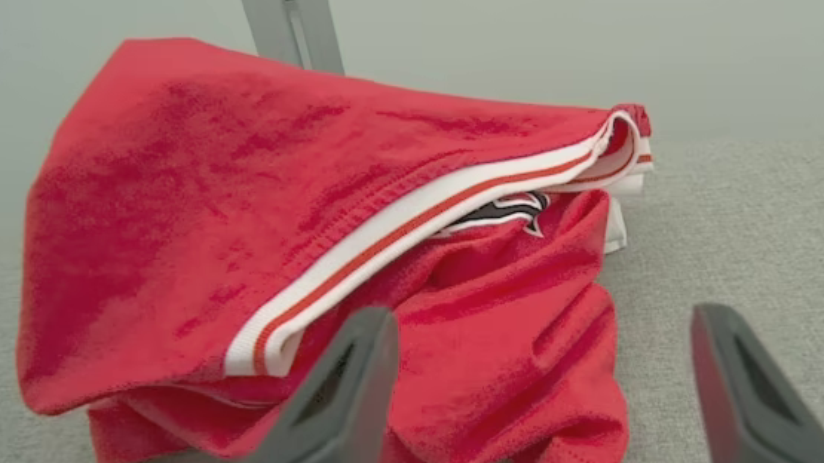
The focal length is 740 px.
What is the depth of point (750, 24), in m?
0.704
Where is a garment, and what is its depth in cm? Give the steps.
Pixel: (236, 226)
Endpoints: (24, 240), (615, 313)
Apparent size = √((615 - 24)² + (313 - 240)²) = 595 px
True size ≈ 18.0 cm
Depth = focal length · true size / apparent size = 740 · 18.0 / 595 = 22.4 cm
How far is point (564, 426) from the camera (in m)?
0.217
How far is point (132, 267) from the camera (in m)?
0.217
